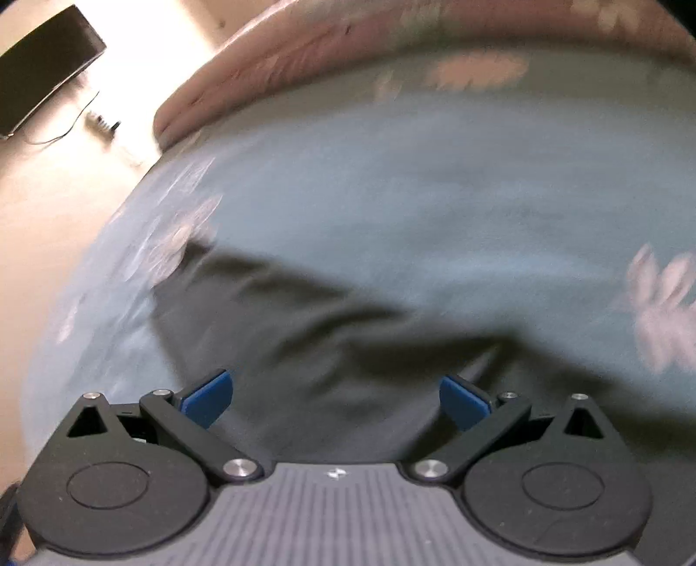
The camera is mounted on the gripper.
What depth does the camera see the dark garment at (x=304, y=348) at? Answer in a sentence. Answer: From where the picture was taken, the dark garment at (x=304, y=348) is about 0.202 m away.
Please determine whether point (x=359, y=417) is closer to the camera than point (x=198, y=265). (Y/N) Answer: Y
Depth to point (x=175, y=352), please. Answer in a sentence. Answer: Seen from the camera, point (x=175, y=352) lies at a depth of 0.261 m.
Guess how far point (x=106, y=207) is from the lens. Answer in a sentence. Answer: The estimated depth of point (x=106, y=207) from the camera is 1.246 m.
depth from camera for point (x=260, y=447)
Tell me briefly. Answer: The picture puts point (x=260, y=447) at a depth of 0.176 m.
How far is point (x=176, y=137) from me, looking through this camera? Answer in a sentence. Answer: Relative to the camera, point (x=176, y=137) sits at a depth of 0.875 m.
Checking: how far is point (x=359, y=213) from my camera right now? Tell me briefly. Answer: From the lens, point (x=359, y=213) is about 0.246 m away.
